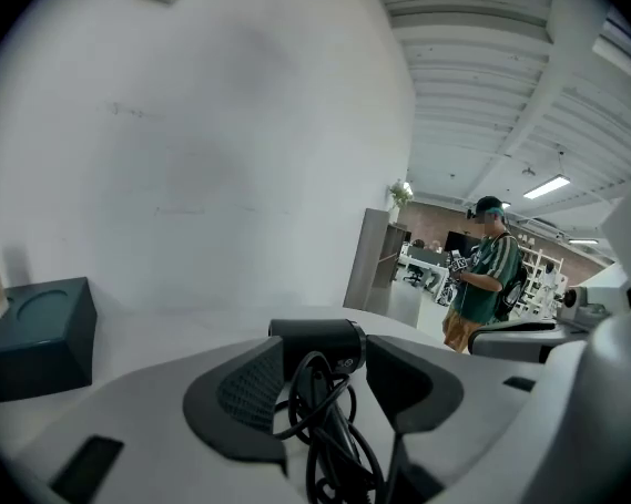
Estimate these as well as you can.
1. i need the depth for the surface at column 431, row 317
The surface at column 431, row 317 sits 232.5 centimeters from the camera.
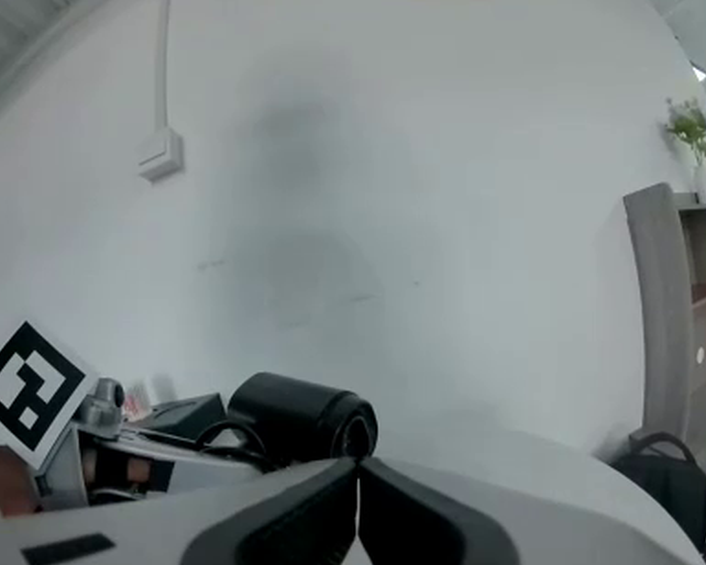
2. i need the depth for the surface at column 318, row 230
The surface at column 318, row 230 sits 50.0 centimeters from the camera.
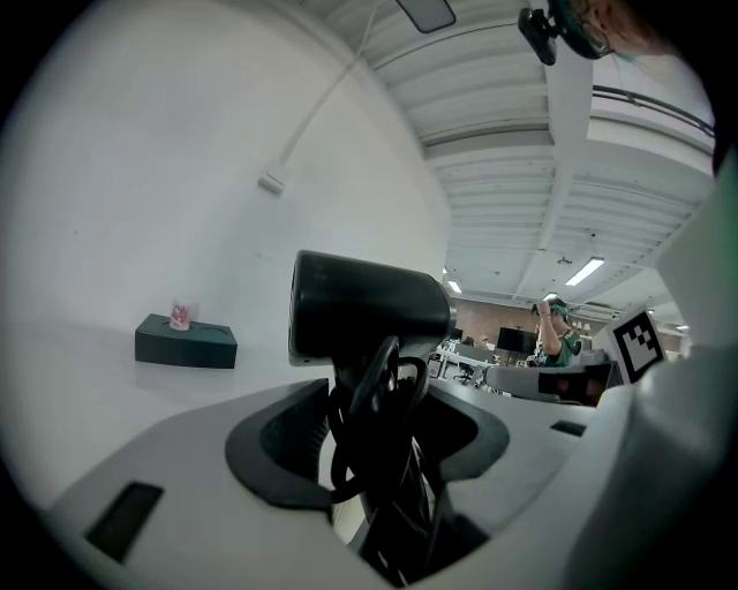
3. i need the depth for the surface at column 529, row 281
The surface at column 529, row 281 sits 317.8 centimeters from the camera.
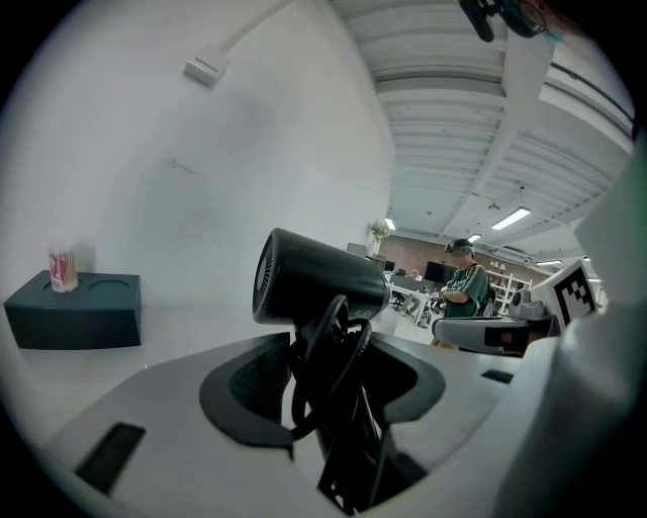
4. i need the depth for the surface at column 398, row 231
The surface at column 398, row 231 sits 523.5 centimeters from the camera.
